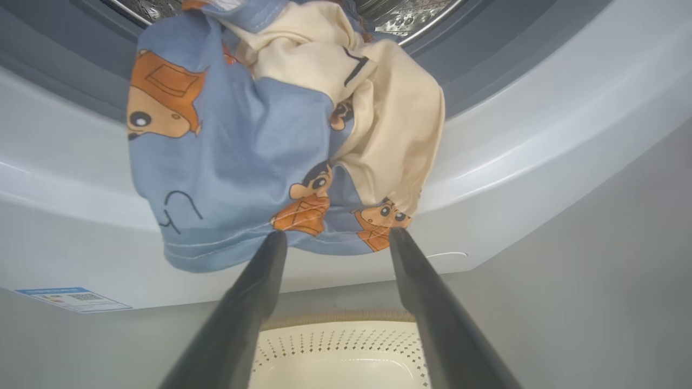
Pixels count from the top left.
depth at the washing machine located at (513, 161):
8.2 in
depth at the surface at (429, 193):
9.3 in
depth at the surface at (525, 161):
8.1 in
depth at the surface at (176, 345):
13.6 in
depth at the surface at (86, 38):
5.4 in
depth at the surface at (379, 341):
13.2 in
